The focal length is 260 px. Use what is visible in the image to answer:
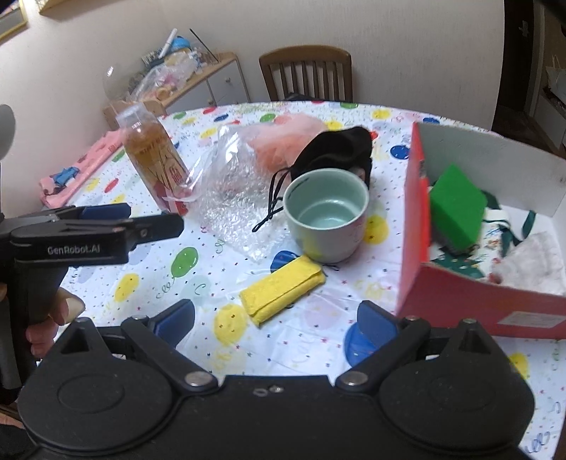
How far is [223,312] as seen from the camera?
11.04 inches

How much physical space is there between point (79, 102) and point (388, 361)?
46.05 inches

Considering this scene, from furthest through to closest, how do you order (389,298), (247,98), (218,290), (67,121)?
(247,98), (67,121), (218,290), (389,298)

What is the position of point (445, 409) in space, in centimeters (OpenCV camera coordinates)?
(3.6, 3.6, 3.9)

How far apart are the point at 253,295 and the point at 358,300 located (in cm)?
10.9

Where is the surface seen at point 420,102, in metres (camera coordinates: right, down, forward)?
(0.662, -0.648, 0.975)

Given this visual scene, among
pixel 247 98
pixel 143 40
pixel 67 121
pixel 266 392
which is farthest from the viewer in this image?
pixel 247 98

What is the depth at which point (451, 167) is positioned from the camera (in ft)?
0.85

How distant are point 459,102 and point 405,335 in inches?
52.01

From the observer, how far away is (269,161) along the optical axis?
0.35 meters

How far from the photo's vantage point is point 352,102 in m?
1.01

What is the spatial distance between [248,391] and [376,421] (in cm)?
2.9

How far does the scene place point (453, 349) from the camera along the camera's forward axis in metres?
0.06

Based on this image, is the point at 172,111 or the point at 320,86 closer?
the point at 172,111

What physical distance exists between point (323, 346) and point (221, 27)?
1.38 meters

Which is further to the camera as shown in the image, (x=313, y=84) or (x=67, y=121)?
(x=313, y=84)

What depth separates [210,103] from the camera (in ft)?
3.20

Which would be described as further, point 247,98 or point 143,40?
point 247,98

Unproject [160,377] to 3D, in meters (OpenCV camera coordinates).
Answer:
(-0.028, 0.033, 0.052)

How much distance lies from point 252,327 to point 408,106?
122.8 cm

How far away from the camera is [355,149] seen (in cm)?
25.4

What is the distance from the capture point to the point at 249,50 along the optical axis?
103.4 centimetres

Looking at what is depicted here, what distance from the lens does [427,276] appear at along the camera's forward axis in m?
0.16
